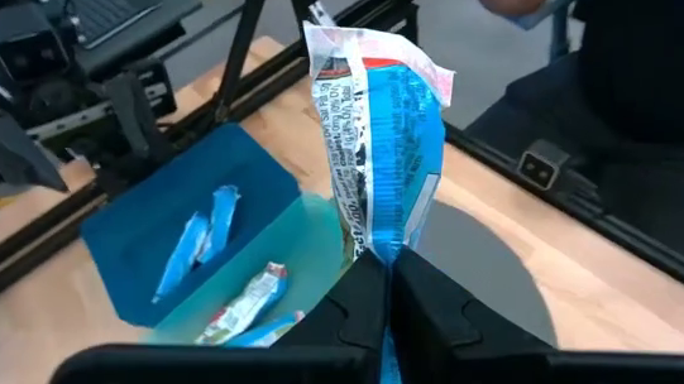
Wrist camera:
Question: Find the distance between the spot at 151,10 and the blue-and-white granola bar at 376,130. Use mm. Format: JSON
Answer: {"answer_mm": 954}

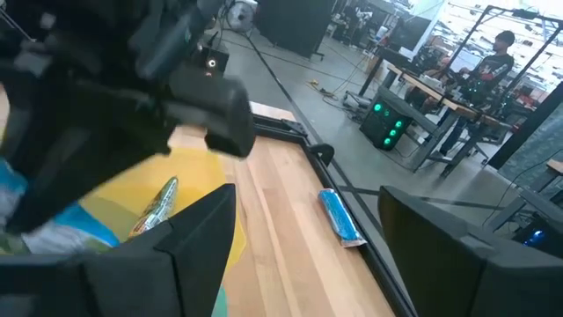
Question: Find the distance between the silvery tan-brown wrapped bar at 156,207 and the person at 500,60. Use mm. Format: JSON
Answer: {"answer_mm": 4167}

